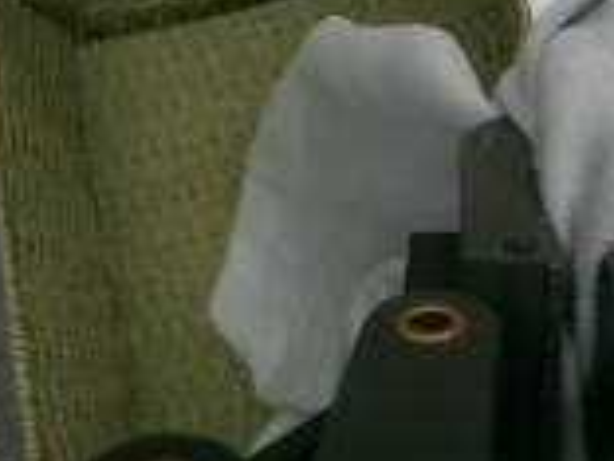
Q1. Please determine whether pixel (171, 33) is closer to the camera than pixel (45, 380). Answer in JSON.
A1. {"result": false}

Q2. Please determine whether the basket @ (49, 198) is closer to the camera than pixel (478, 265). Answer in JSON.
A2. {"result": false}

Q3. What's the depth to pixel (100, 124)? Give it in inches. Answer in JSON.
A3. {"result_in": 20.5}

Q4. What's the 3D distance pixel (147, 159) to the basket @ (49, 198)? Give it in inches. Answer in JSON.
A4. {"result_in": 2.9}

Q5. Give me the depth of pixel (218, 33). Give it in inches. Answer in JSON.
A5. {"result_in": 20.1}

